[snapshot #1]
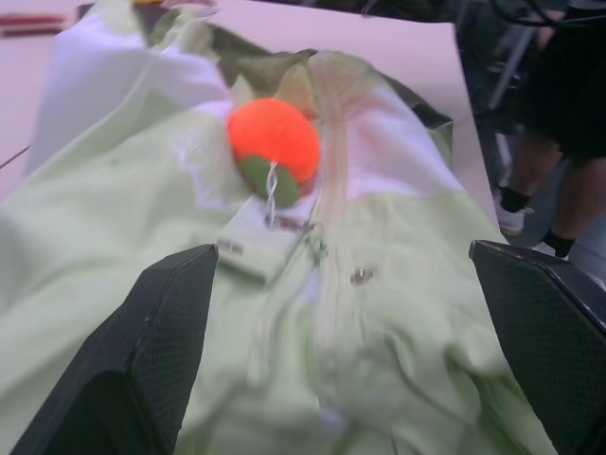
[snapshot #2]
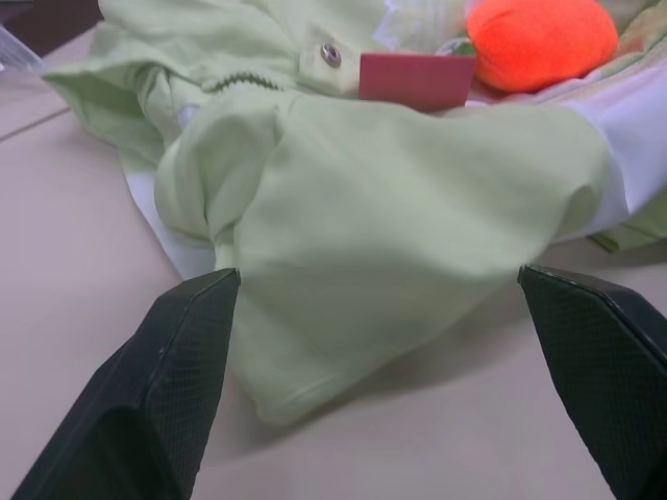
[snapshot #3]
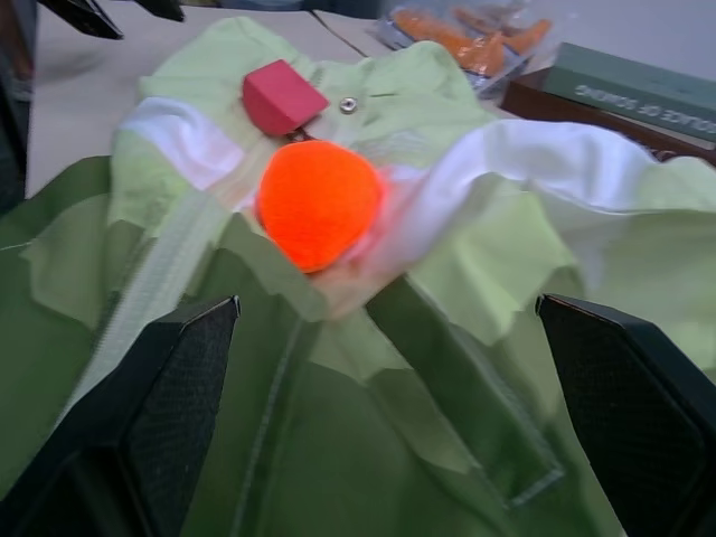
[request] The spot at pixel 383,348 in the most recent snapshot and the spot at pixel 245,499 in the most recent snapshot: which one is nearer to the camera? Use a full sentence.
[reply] Comparing how far the spot at pixel 383,348 in the most recent snapshot and the spot at pixel 245,499 in the most recent snapshot are from the camera, the nearer is the spot at pixel 245,499 in the most recent snapshot.
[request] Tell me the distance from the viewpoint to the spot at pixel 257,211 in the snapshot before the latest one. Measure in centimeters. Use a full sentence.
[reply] The spot at pixel 257,211 in the snapshot before the latest one appears at a camera distance of 11 centimetres.
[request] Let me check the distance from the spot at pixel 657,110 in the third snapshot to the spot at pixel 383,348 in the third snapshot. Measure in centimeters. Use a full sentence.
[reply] The vector from the spot at pixel 657,110 in the third snapshot to the spot at pixel 383,348 in the third snapshot has a length of 47 centimetres.
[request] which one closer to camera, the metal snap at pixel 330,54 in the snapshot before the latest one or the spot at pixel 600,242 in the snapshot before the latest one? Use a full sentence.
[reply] From the camera's viewpoint, the closer of the metal snap at pixel 330,54 in the snapshot before the latest one and the spot at pixel 600,242 in the snapshot before the latest one is the spot at pixel 600,242 in the snapshot before the latest one.
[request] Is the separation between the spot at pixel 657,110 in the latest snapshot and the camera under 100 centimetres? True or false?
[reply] true
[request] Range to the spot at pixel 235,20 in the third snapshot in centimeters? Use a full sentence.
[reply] Along the camera's viewing axis, the spot at pixel 235,20 in the third snapshot is 36 centimetres out.
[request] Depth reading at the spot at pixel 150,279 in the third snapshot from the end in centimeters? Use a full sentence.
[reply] From the look of it, the spot at pixel 150,279 in the third snapshot from the end is 7 centimetres from the camera.
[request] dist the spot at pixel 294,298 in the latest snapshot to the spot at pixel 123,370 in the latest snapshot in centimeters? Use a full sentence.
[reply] The Euclidean distance from the spot at pixel 294,298 in the latest snapshot to the spot at pixel 123,370 in the latest snapshot measures 10 centimetres.
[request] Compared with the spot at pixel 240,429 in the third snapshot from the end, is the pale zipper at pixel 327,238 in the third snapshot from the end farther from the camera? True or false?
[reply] true
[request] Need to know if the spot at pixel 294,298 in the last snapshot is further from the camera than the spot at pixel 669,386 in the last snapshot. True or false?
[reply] true
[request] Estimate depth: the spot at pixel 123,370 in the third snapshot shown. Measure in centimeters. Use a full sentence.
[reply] From the look of it, the spot at pixel 123,370 in the third snapshot shown is 7 centimetres from the camera.
